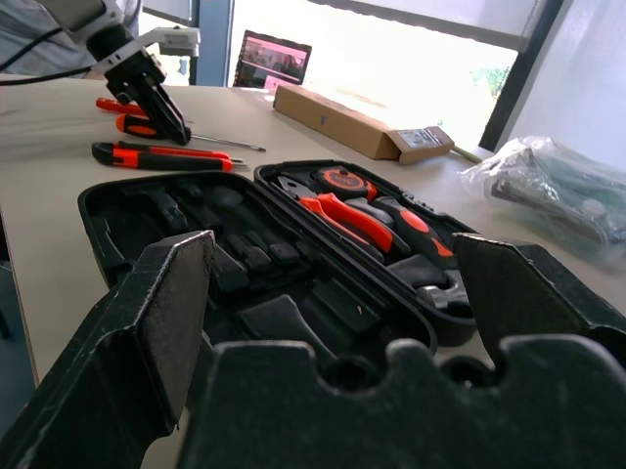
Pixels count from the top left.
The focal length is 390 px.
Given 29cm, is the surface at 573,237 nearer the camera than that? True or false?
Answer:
False.
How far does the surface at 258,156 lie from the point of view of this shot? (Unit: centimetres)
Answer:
About 48.4cm from the camera.
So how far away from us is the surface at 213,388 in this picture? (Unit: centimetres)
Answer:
That's 4.8cm.
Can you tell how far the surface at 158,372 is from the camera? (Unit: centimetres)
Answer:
I'd say 6.2cm.
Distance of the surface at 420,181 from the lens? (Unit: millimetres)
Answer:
It's roughly 542mm from the lens.
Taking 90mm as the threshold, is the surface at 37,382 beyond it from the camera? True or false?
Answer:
True.
